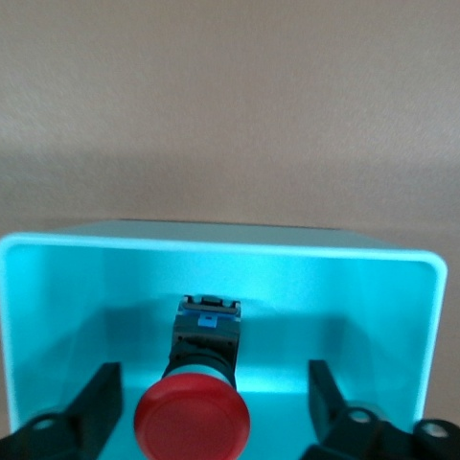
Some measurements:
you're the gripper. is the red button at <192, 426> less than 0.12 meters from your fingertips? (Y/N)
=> Y
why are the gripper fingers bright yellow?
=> they're black, not yellow
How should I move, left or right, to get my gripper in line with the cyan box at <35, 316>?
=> left
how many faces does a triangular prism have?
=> five faces
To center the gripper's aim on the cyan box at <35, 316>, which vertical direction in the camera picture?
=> up
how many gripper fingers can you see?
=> there are two gripper fingers in view.
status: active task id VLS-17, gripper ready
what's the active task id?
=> the active task id is VLS-17.
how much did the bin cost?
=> can't tell from a photo
